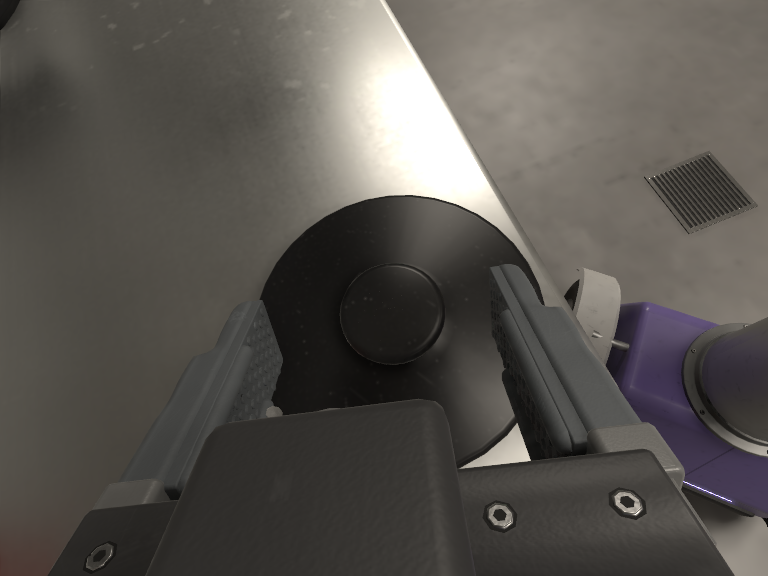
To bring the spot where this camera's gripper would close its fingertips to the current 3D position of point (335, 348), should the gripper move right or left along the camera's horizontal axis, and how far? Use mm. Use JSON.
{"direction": "left", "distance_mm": 22}

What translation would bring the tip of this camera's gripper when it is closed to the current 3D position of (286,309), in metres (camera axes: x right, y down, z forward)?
(-0.049, 0.001, 0.065)

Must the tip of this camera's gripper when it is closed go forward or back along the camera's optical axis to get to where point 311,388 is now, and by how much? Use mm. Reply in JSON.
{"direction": "forward", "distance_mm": 48}

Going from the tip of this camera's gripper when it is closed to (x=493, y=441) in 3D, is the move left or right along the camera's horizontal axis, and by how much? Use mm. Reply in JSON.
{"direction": "right", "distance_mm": 49}

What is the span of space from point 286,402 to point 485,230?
0.432 feet

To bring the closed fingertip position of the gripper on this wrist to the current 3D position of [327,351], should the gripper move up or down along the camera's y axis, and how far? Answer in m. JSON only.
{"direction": "down", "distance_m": 0.021}

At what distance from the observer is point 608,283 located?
2.594ft

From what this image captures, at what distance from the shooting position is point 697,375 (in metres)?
0.650

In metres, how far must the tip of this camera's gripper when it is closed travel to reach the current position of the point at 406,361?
0.046

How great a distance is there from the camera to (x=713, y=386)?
0.617m

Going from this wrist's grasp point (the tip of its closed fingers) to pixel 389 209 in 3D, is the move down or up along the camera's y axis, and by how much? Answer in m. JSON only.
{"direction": "up", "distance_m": 0.053}

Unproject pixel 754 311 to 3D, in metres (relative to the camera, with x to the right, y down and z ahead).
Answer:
(0.891, 0.057, 1.044)

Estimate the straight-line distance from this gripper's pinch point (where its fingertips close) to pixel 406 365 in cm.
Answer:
5.2

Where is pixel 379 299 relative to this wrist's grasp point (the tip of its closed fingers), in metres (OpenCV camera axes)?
(-0.001, -0.005, 0.046)

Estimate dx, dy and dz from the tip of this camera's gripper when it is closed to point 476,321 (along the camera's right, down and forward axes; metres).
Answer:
(0.046, 0.006, 0.050)

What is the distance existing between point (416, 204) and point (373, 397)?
10.6 cm

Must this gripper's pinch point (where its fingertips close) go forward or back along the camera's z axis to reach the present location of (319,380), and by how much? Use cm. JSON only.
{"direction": "forward", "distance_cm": 4.8}

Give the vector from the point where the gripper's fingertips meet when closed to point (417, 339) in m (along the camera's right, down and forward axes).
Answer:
(0.017, 0.013, 0.037)

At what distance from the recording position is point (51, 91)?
0.347 metres

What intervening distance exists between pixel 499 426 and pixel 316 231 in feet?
0.446
